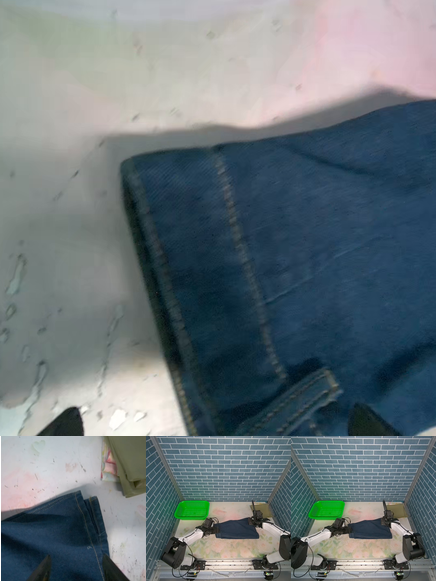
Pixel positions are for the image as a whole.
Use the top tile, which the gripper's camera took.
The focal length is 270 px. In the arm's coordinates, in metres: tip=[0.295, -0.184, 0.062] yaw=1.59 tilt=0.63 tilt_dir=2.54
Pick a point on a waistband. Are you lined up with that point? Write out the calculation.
Waistband: pixel (193, 268)
Going straight down, the gripper lands at: (175, 366)
Offset right in the image ≈ 0.004 m
Offset up in the image ≈ 0.047 m
Image right, in the arm's axes = (cos(yaw), sin(yaw)) = (cos(1.59), sin(1.59)) = (-0.019, 1.000)
Image up, in the arm's axes = (-sin(yaw), cos(yaw)) = (-1.000, -0.019)
Move = offset right · image right + offset up · image up = 0.004 · (-0.019, 1.000) + 0.047 · (-1.000, -0.019) = (-0.047, 0.003) m
Goal = tip + move = (0.295, -0.184) + (-0.047, 0.003) = (0.248, -0.181) m
Length of the move = √((-0.047)² + 0.003²) = 0.047 m
Lined up (within 0.02 m)? 0.047 ≥ 0.02, so no
